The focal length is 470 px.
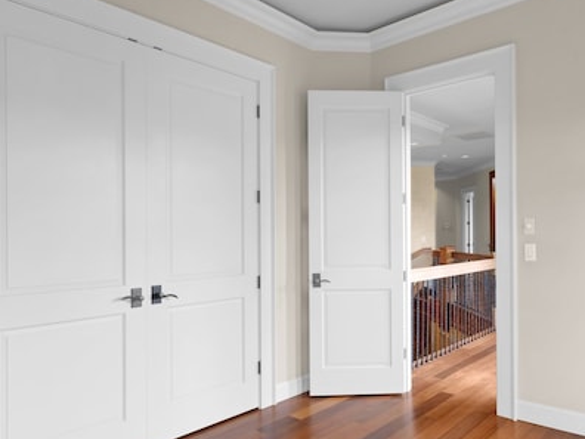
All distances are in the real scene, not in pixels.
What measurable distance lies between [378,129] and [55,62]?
2.15 m

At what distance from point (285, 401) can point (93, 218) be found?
6.32 feet

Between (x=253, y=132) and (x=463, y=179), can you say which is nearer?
(x=253, y=132)

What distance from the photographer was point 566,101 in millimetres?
2820

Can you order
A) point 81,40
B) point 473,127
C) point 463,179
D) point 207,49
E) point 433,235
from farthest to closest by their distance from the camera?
point 463,179
point 433,235
point 473,127
point 207,49
point 81,40

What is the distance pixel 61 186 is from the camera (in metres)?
2.55

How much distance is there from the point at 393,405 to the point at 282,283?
122 cm

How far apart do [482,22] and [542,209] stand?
4.52ft

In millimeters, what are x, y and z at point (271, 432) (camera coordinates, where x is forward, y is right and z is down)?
(2985, -131, 1360)

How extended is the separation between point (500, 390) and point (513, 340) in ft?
1.22

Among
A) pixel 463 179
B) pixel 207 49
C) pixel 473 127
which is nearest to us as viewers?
pixel 207 49

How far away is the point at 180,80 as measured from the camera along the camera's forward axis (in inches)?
121

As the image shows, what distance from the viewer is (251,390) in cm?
336

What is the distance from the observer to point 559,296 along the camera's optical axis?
281 centimetres

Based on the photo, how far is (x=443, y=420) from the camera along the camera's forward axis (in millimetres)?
3016

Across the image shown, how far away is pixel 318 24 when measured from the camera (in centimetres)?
380

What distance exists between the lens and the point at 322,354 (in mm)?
3644

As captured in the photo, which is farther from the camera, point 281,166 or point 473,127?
point 473,127

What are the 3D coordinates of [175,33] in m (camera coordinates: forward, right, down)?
(3.06, -0.70, -1.13)

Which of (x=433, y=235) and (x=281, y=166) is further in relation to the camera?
(x=433, y=235)

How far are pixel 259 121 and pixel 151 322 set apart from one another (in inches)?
61.5

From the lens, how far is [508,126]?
3.07 metres

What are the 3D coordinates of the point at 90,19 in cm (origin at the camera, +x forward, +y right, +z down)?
(270, -105, -105)
